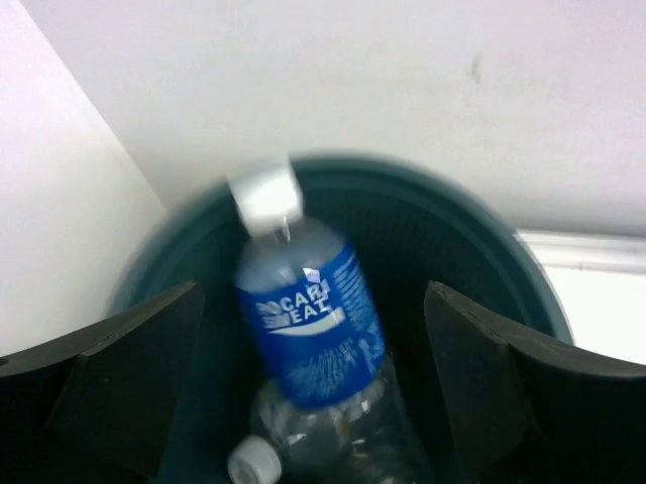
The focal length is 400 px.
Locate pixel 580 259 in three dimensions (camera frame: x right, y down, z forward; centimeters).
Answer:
(31.6, 2.2, 48.7)

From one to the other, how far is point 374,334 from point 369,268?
65 mm

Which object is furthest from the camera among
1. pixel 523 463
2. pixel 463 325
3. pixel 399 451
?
pixel 399 451

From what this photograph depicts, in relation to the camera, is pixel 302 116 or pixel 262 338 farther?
pixel 302 116

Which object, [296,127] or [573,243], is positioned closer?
[296,127]

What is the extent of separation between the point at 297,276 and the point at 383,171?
0.259 feet

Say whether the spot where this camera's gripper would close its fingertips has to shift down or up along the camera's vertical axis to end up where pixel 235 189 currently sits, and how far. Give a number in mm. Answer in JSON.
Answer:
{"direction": "up", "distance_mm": 49}

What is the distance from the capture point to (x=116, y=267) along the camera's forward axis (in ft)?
1.50

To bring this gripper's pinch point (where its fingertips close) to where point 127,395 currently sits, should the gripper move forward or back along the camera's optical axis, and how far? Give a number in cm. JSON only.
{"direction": "back", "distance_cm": 5.1}

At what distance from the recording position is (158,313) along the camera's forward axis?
11.5cm

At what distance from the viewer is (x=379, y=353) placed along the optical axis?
0.26 meters

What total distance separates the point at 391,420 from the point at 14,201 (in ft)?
1.09

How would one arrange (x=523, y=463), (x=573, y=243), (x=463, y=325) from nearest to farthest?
1. (x=523, y=463)
2. (x=463, y=325)
3. (x=573, y=243)

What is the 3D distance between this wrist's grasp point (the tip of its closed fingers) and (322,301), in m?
0.08

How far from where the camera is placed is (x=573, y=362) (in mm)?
71

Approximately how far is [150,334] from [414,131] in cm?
35.0

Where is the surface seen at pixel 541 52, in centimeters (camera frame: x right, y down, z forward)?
(17.2, -15.2, 31.4)

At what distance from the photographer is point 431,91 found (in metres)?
0.36

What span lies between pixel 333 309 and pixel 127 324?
14.4 cm

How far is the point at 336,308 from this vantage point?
234 mm

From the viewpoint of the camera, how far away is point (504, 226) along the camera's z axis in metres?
0.22

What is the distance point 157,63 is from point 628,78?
40.7cm

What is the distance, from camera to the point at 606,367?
6.7cm

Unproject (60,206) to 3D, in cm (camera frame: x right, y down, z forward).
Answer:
(-24.6, -3.3, 36.0)

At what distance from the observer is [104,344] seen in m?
0.09

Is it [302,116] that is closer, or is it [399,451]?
[399,451]

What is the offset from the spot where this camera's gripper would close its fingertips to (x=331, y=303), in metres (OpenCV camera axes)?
(0.009, 0.017, 0.083)
